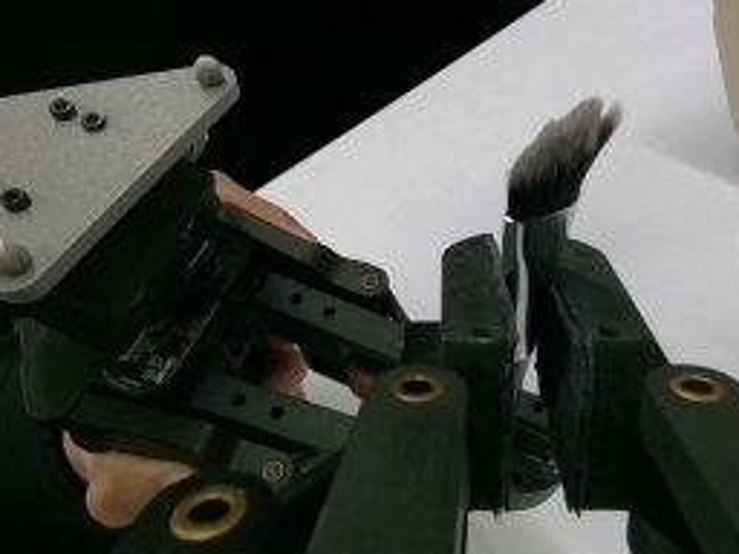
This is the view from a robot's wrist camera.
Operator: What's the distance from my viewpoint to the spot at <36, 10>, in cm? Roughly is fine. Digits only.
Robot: 78
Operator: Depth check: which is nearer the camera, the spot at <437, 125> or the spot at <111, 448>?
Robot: spot at <111, 448>
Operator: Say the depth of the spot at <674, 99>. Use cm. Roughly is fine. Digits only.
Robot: 35
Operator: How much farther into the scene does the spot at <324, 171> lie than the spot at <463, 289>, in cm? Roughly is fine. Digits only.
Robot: 42
